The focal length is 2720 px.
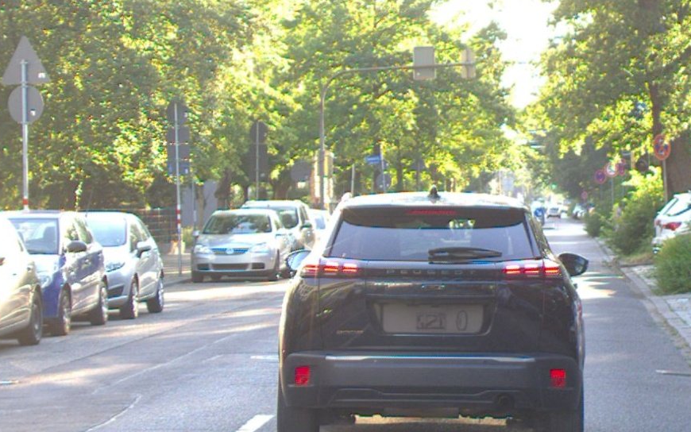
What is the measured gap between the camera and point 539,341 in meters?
14.7

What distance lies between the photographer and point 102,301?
33.2m

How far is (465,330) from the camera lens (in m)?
14.7

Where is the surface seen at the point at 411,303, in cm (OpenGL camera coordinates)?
(36, -47, -1477)

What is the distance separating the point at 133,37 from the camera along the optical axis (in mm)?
58127

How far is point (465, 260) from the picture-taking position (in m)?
14.7

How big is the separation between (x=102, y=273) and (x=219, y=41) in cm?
2506

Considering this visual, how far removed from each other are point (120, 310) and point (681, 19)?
30.6 meters

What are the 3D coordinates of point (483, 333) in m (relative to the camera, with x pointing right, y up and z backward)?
(0.75, -0.63, -14.70)

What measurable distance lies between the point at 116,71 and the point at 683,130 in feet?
45.9

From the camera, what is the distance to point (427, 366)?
14.6 metres

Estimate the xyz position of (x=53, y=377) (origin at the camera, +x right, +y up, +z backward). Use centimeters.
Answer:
(-250, -137, -2329)

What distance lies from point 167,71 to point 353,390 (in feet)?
141

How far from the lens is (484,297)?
1461 cm

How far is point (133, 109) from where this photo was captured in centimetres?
5737

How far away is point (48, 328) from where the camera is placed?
1188 inches
